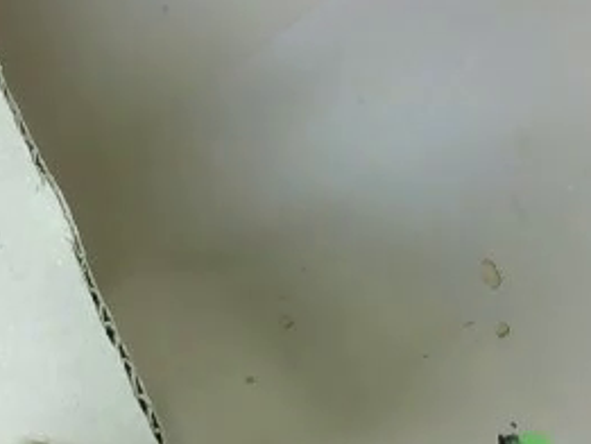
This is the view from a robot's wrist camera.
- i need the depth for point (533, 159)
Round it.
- 28 centimetres.
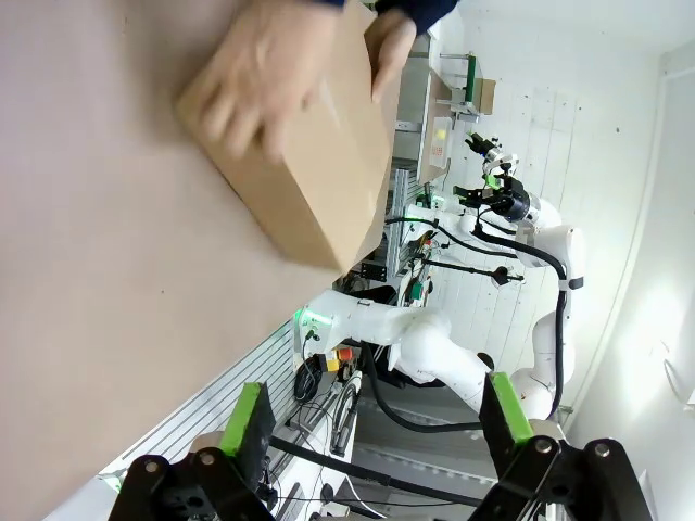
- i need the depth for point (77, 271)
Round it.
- 27 centimetres.
